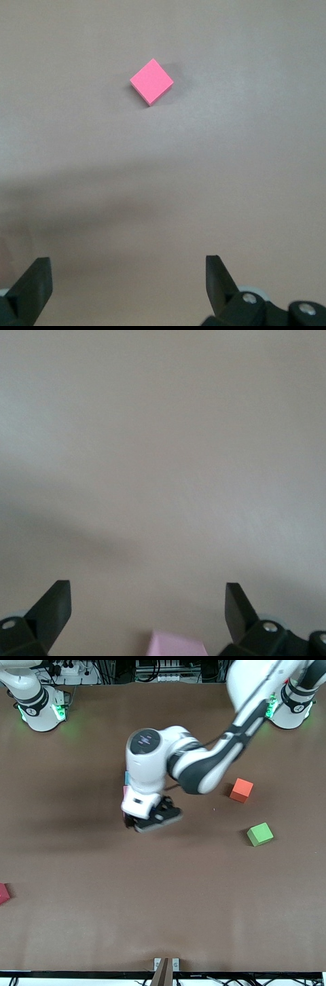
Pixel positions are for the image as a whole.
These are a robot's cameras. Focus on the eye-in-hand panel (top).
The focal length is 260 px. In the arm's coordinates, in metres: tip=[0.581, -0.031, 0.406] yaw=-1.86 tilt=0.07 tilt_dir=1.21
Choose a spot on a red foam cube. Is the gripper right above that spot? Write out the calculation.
Red foam cube: at (151, 81)
Spot straight below the gripper: (153, 170)
Error right in the image ≈ 0.002 m
Error up in the image ≈ 0.176 m
Image right, in the arm's axes = (cos(yaw), sin(yaw)) = (cos(-1.86), sin(-1.86)) = (-0.285, -0.958)
Image up, in the arm's axes = (-sin(yaw), cos(yaw)) = (0.958, -0.285)
Move = error right × image right + error up × image up = 0.002 × (-0.285, -0.958) + 0.176 × (0.958, -0.285) = (0.168, -0.052) m
Goal = tip + move = (0.581, -0.031) + (0.168, -0.052) = (0.749, -0.083) m
Length of the move = √(0.168² + (-0.052)²) = 0.176 m
Lined up (within 0.02 m)? 0.176 ≥ 0.02, so no
